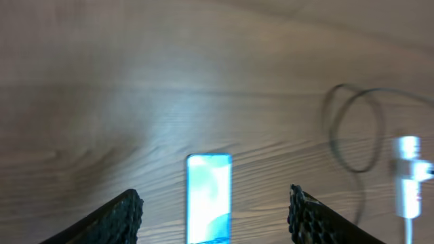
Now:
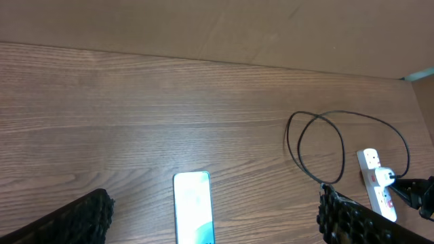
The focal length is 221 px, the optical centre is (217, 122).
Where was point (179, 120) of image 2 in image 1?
[197, 84]
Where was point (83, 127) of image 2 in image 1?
[65, 85]
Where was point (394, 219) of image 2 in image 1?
[416, 214]
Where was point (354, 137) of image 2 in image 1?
[397, 121]
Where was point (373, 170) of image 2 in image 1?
[410, 161]
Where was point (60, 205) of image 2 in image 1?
[38, 189]
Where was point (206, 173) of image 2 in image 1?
[227, 156]
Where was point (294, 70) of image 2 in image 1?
[342, 29]
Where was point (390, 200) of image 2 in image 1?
[419, 195]
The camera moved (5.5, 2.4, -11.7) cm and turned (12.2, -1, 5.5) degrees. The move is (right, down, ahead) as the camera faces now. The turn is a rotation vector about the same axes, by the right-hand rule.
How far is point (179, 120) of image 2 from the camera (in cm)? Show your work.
Same point in image 1: (197, 84)
Lens distortion: small
With the camera's turn undone = (197, 84) rotated by (-12.2, 1, -5.5) degrees = (200, 133)
Disparity in x = 200 - 179 = 21 px
Pixels from centre = 200 - 217 = -17 px
Depth = (focal length * move right - pixels from centre * move ahead) / disparity = (221 * 5.5 - (-17) * (-11.7)) / 21 = (1215.5 - 198.9) / 21 = 1016.6 / 21 = 48.4 cm
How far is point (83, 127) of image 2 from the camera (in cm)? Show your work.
Same point in image 1: (65, 85)
Lens distortion: small
With the camera's turn undone = (65, 85) rotated by (-12.2, 1, -5.5) degrees = (71, 147)
Disparity in y = 147 - 127 = 20 px
Pixels from centre = 147 - 122 = 25 px
Depth = (focal length * move down - pixels from centre * move ahead) / disparity = (221 * 2.4 - 25 * (-11.7)) / 20 = (530.4 - (-292.5)) / 20 = 822.9 / 20 = 41.1 cm
